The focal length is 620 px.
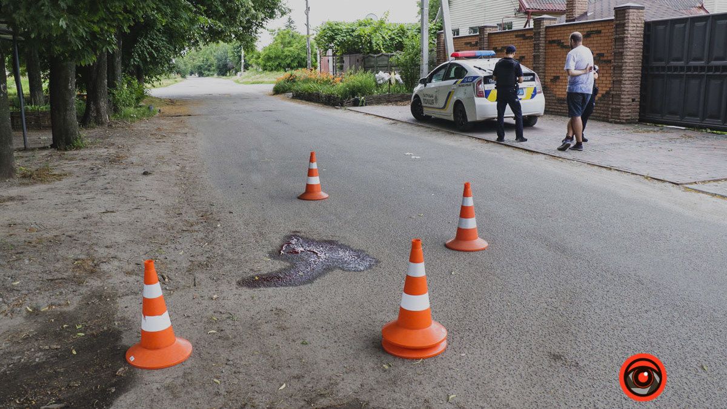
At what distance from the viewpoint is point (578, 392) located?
11.1 feet

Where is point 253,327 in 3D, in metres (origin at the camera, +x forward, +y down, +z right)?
(4.31, 0.85, -0.76)

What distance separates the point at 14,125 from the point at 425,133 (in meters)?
11.6

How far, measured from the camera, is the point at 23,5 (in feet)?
23.8

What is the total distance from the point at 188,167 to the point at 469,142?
6008 mm

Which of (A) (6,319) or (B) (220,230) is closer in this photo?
(A) (6,319)

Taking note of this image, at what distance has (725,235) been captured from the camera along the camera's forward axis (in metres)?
6.30

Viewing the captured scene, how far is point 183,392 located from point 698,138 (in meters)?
12.6

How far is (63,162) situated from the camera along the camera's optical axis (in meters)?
11.2

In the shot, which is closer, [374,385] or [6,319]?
[374,385]

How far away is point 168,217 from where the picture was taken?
7344 mm

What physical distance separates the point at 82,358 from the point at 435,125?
45.2ft

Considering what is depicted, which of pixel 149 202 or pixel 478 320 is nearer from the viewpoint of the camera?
pixel 478 320

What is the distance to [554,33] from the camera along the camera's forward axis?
730 inches

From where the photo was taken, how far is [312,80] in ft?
104

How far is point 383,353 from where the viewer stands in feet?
12.8

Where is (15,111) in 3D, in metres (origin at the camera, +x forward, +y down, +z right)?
(17.48, -2.60, -9.76)

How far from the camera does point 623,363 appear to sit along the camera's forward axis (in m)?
3.70

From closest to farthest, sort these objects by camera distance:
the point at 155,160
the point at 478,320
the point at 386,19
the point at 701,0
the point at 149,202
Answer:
the point at 478,320, the point at 149,202, the point at 155,160, the point at 701,0, the point at 386,19

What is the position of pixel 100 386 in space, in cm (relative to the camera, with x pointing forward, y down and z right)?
(354, 103, -149)

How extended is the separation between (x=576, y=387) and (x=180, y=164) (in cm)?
917

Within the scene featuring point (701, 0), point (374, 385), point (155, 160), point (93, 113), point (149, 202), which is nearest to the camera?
point (374, 385)

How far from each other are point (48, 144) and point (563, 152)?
35.4 feet
